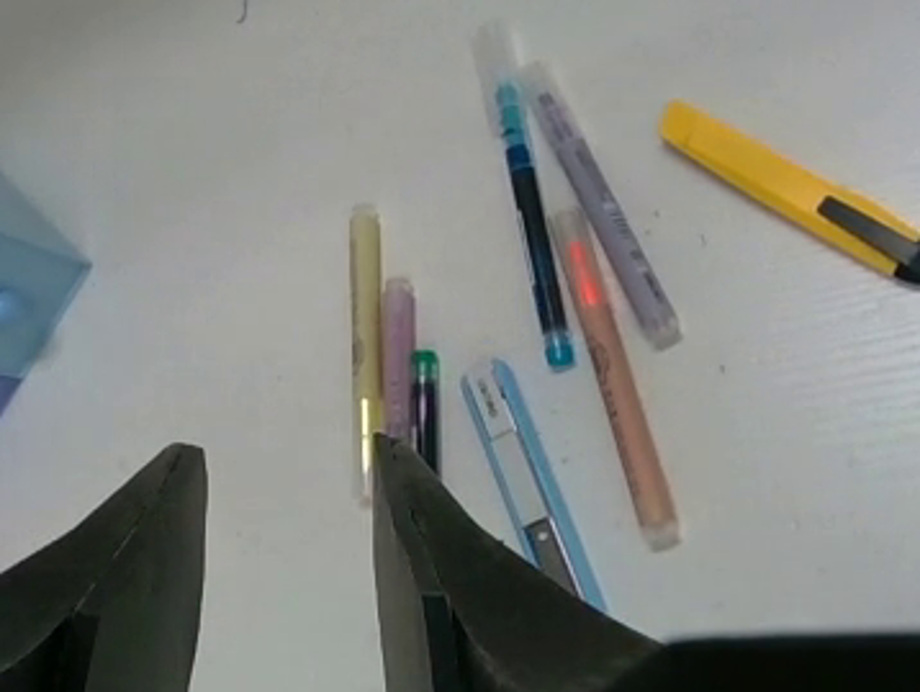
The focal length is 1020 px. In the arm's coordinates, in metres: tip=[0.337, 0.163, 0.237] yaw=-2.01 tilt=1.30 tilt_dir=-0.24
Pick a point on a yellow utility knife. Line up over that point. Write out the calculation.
Yellow utility knife: at (836, 214)
Going straight down, the gripper lands at: (720, 588)
Error right in the picture ≈ 0.053 m
Error up in the picture ≈ 0.106 m
Picture right, in the arm's axes = (cos(yaw), sin(yaw)) = (cos(-2.01), sin(-2.01)) = (-0.425, -0.905)
Picture up, in the arm's axes = (-sin(yaw), cos(yaw)) = (0.905, -0.425)
Move = error right * picture right + error up * picture up = 0.053 * (-0.425, -0.905) + 0.106 * (0.905, -0.425) = (0.073, -0.093) m
Goal = tip + move = (0.337, 0.163) + (0.073, -0.093) = (0.410, 0.070) m
Distance to move = sqrt(0.073^2 + (-0.093)^2) = 0.118 m
Lined up already (within 0.02 m)? 0.118 >= 0.02, so no
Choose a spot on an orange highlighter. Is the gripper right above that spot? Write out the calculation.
Orange highlighter: at (571, 235)
Going straight down, the gripper lands at: (720, 588)
Error right in the picture ≈ -0.031 m
Error up in the picture ≈ 0.122 m
Picture right, in the arm's axes = (cos(yaw), sin(yaw)) = (cos(-2.01), sin(-2.01)) = (-0.425, -0.905)
Picture up, in the arm's axes = (-sin(yaw), cos(yaw)) = (0.905, -0.425)
Move = error right * picture right + error up * picture up = -0.031 * (-0.425, -0.905) + 0.122 * (0.905, -0.425) = (0.124, -0.024) m
Goal = tip + move = (0.337, 0.163) + (0.124, -0.024) = (0.461, 0.139) m
Distance to move = sqrt(0.124^2 + (-0.024)^2) = 0.126 m
Lined up (within 0.02 m)? 0.126 >= 0.02, so no
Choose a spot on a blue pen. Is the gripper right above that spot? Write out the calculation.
Blue pen: at (492, 47)
Going straight down, the gripper lands at: (720, 588)
Error right in the picture ≈ -0.055 m
Error up in the picture ≈ 0.213 m
Picture right, in the arm's axes = (cos(yaw), sin(yaw)) = (cos(-2.01), sin(-2.01)) = (-0.425, -0.905)
Picture up, in the arm's axes = (-sin(yaw), cos(yaw)) = (0.905, -0.425)
Move = error right * picture right + error up * picture up = -0.055 * (-0.425, -0.905) + 0.213 * (0.905, -0.425) = (0.216, -0.041) m
Goal = tip + move = (0.337, 0.163) + (0.216, -0.041) = (0.553, 0.122) m
Distance to move = sqrt(0.216^2 + (-0.041)^2) = 0.220 m
Lined up (within 0.02 m)? 0.220 >= 0.02, so no
